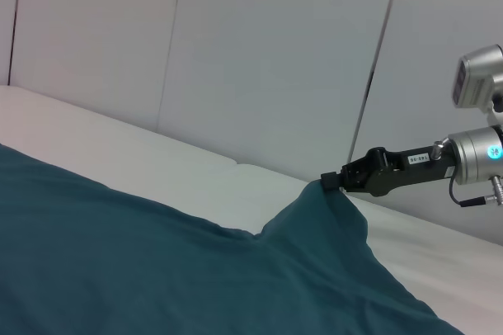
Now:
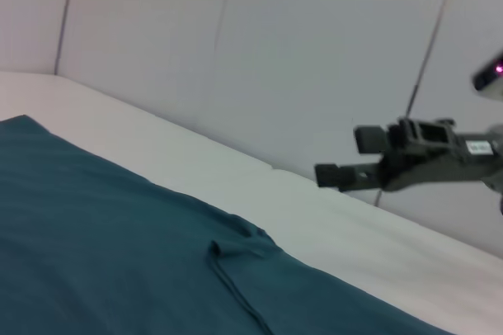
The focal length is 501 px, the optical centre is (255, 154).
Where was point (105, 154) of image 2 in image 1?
[61, 162]
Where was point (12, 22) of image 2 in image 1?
out of view
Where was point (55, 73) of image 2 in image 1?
[8, 83]
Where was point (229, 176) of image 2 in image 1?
[192, 175]
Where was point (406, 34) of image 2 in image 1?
[358, 20]
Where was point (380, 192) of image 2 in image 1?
hidden
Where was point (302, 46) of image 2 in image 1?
[257, 39]
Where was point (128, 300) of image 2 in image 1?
[82, 310]
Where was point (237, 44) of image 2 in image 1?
[193, 42]
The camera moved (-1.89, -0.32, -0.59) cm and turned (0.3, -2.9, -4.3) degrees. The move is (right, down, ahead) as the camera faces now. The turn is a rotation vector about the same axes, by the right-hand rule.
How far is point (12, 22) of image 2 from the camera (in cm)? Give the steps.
Same point in image 1: out of view, so can't triangulate
Estimated depth ~ 104.0 cm
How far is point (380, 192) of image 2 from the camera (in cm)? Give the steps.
Same point in image 1: hidden, so can't triangulate
Estimated depth ~ 85.4 cm
